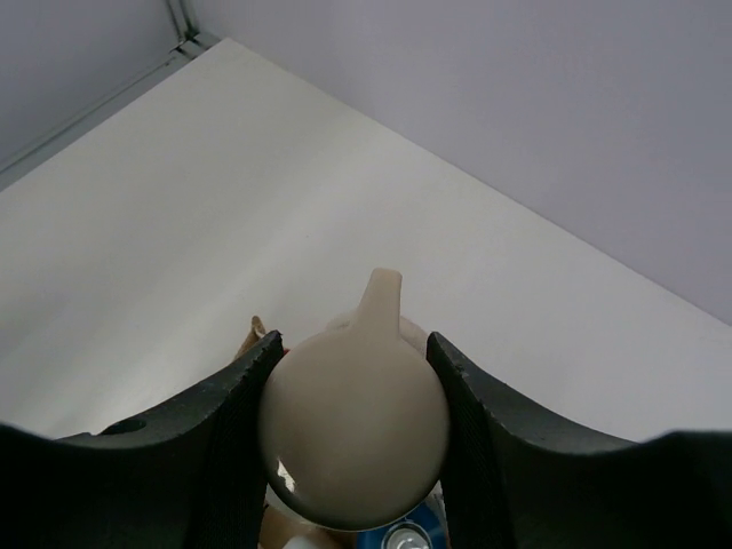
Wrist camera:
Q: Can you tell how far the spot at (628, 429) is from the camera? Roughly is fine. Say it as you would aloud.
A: Forty-four centimetres
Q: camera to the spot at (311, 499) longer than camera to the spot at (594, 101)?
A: Nope
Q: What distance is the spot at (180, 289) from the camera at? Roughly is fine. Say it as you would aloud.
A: Forty-nine centimetres
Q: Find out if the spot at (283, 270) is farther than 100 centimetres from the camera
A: Nope
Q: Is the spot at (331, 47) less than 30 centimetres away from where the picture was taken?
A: Nope
